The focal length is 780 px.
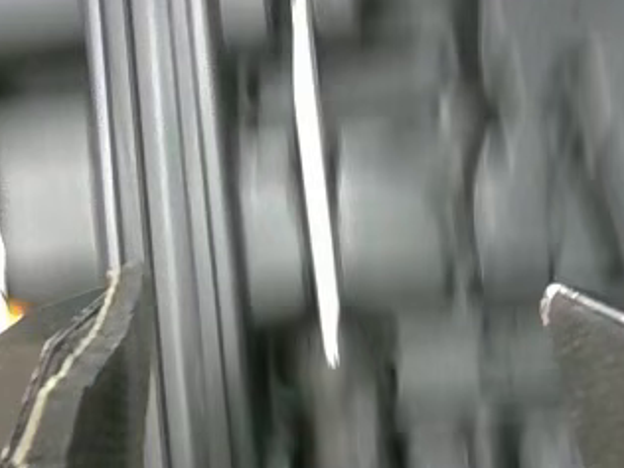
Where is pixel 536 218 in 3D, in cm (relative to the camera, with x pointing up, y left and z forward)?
(0.3, -4.6, 16.1)

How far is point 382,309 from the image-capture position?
15.6 cm

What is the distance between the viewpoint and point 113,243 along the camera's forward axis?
15.4 cm

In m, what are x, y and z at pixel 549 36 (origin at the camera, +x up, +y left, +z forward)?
(0.042, -0.051, 0.170)

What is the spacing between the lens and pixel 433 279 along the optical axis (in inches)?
6.20

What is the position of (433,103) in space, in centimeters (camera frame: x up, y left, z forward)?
(2.7, -2.6, 16.7)

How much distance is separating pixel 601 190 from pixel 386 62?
52 mm

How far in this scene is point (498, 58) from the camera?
0.555 ft

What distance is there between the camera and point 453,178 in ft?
0.534

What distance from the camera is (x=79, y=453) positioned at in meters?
0.063

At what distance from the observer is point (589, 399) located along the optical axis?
0.294 feet

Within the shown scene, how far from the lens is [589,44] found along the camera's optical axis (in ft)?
0.555

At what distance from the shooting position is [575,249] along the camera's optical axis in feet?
0.521

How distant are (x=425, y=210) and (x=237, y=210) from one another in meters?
0.038
